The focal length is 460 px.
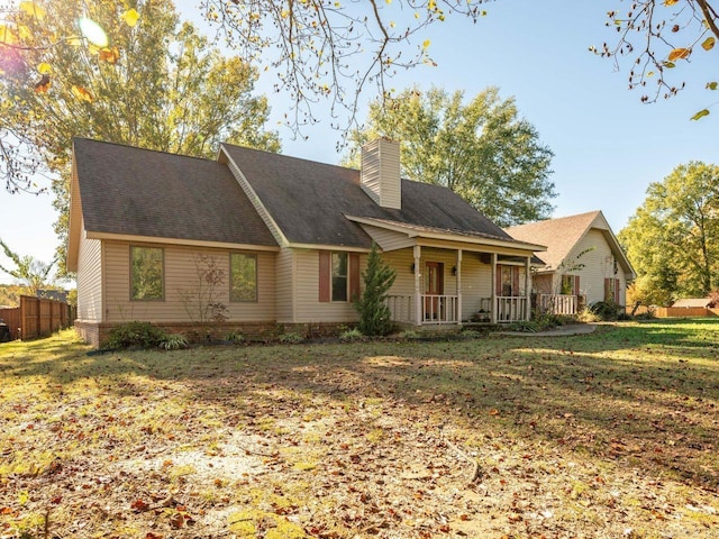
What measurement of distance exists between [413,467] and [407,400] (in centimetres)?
195

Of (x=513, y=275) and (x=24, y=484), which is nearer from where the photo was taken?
(x=24, y=484)

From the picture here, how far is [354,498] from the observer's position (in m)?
3.09

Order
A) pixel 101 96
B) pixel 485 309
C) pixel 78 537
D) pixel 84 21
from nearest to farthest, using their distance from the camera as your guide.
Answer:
pixel 78 537 → pixel 84 21 → pixel 485 309 → pixel 101 96

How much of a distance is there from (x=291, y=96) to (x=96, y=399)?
14.9 feet

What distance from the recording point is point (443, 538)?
8.52ft

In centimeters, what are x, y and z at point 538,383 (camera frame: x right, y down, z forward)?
(254, 162, 655)

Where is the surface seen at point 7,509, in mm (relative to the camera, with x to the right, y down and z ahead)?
(-2208, 1504, 2891)

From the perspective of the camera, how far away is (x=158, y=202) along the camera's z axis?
1370cm

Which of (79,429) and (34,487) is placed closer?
(34,487)

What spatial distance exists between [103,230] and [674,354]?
43.9 feet

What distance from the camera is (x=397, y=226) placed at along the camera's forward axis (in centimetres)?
1415

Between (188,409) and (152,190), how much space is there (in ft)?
35.1

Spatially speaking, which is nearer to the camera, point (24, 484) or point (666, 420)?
point (24, 484)

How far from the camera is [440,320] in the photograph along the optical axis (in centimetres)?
1530

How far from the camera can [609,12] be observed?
4039 mm

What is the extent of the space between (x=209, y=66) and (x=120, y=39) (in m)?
21.7

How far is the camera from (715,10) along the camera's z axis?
3342mm

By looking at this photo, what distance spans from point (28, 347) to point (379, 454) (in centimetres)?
1369

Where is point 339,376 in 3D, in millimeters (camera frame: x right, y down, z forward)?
(-300, 1639, 7043)

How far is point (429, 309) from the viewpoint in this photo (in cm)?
1656

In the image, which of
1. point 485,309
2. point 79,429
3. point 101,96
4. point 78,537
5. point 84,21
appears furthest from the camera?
point 101,96

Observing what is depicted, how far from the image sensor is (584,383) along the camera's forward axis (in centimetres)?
656
